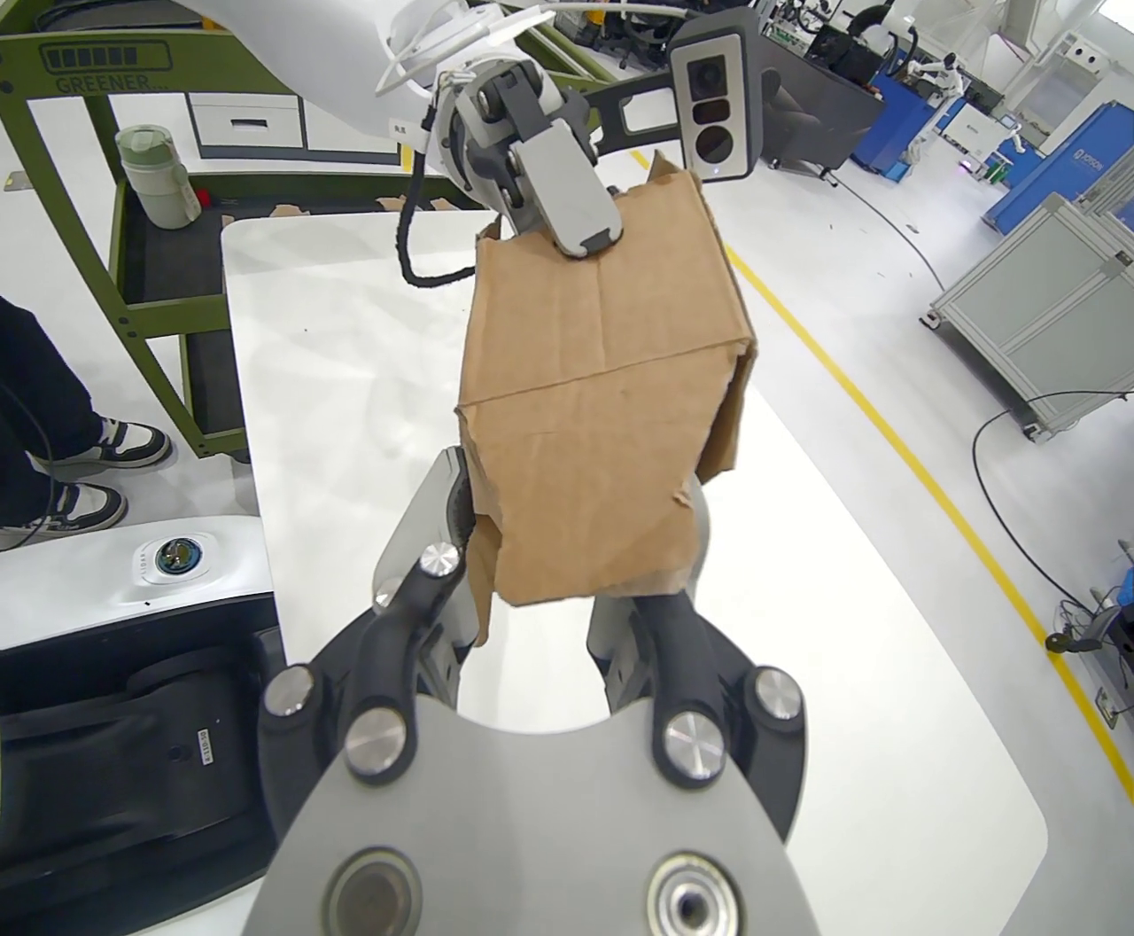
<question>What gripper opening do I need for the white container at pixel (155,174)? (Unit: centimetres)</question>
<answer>7.9 centimetres</answer>
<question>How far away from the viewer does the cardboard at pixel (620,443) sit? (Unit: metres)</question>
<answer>I'd estimate 0.094 metres.</answer>
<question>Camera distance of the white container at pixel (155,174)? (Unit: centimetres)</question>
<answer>Somewhere near 58.8 centimetres.</answer>
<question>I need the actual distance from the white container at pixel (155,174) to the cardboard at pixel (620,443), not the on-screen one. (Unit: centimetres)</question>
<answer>The distance is about 87.6 centimetres.</answer>
